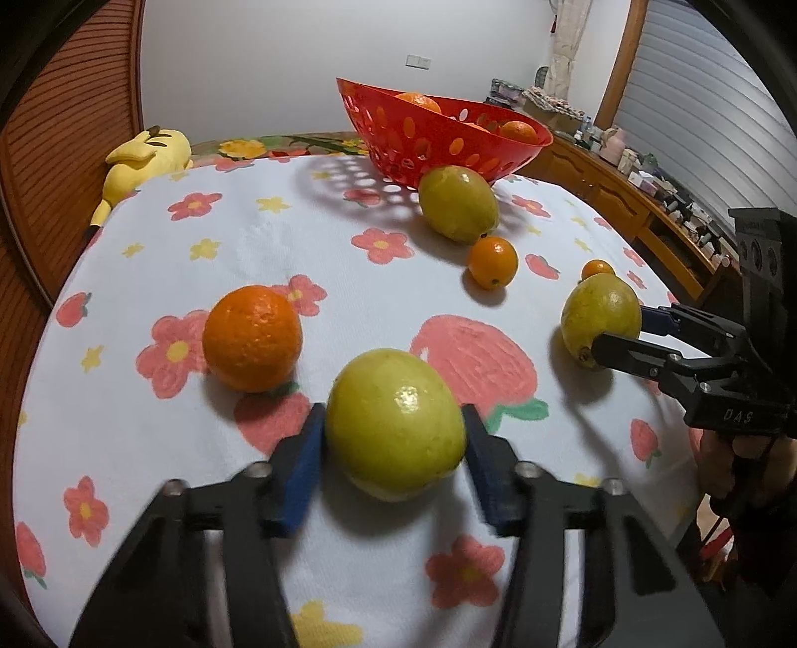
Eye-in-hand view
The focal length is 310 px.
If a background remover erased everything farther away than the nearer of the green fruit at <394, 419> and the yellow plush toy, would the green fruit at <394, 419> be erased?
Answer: no
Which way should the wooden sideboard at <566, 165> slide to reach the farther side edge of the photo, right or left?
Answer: left
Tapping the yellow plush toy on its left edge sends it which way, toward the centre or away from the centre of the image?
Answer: toward the centre
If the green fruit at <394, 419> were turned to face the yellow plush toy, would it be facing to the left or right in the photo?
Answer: left
